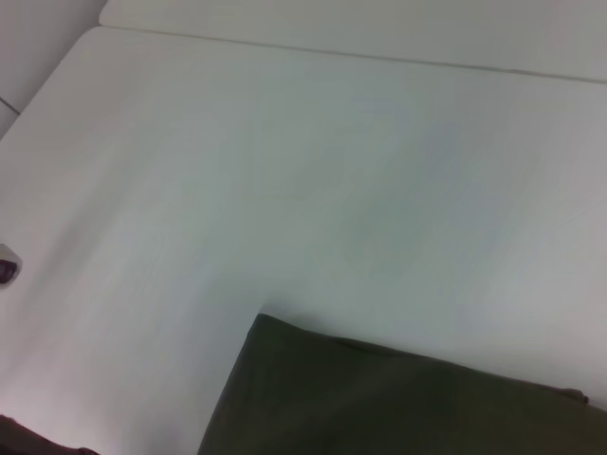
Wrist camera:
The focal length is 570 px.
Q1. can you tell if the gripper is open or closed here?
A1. Not for sure, since only small dark reddish bits at the left edge might be part of it.

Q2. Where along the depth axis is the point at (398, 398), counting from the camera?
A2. 35 cm.

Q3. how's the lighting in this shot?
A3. It's fairly dim and uneven, with soft shadows toward the left.

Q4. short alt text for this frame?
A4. A dark piece of fabric lies at the bottom of a plain pale surface.

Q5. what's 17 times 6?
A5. 102

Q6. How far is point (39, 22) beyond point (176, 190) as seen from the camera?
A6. 23 cm.

